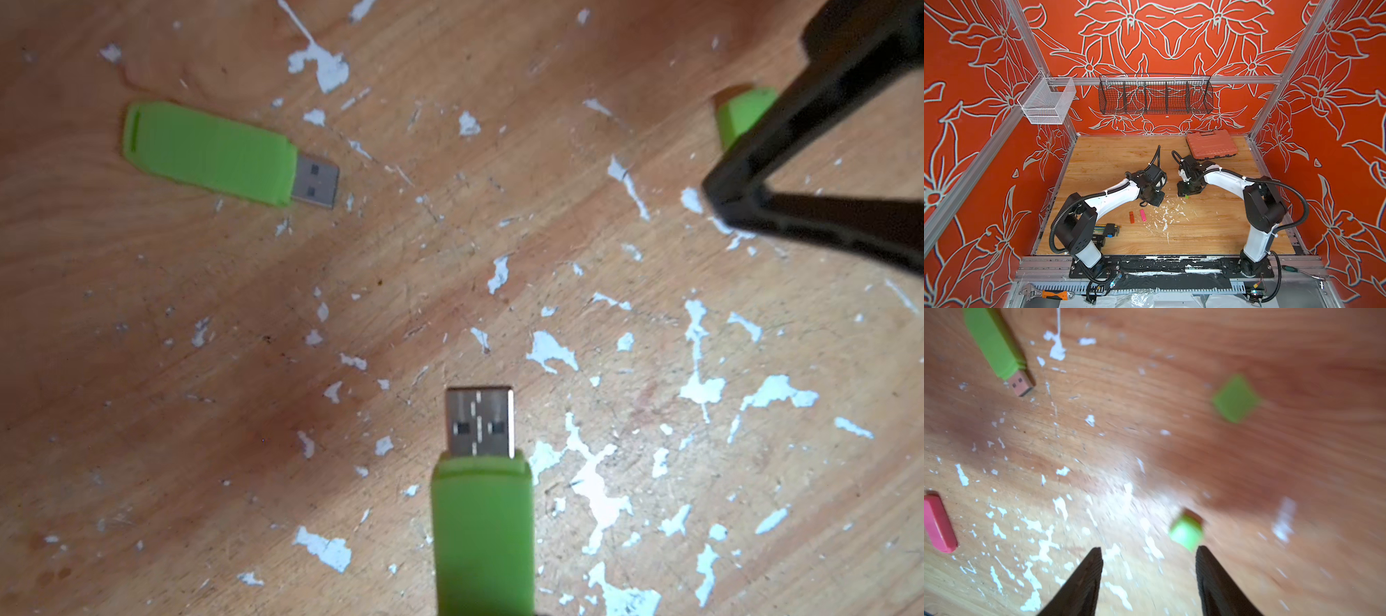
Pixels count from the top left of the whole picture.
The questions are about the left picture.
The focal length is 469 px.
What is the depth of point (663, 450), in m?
0.169
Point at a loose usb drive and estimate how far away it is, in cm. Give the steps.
Location: (222, 154)
Opposite edges: (220, 191), (239, 123)
Apparent span = sqrt((239 - 220)^2 + (191 - 123)^2) = 71 px
True span ≈ 1.8 cm
Distance = focal length * true span / apparent span = 469 * 1.8 / 71 = 11.9 cm
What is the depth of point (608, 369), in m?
0.162
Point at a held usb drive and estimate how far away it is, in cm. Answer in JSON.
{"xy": [485, 552], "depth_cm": 8.2}
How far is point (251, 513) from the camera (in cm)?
14.7
